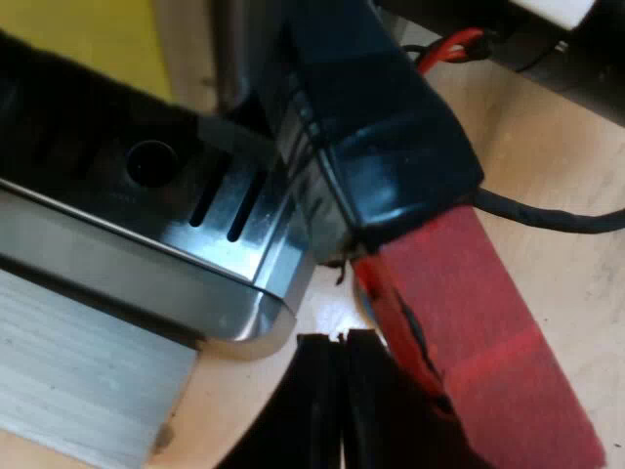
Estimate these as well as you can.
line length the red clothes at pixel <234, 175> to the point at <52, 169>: red clothes not found
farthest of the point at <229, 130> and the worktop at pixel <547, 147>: the worktop at pixel <547, 147>
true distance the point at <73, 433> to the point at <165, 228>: 7.9 centimetres
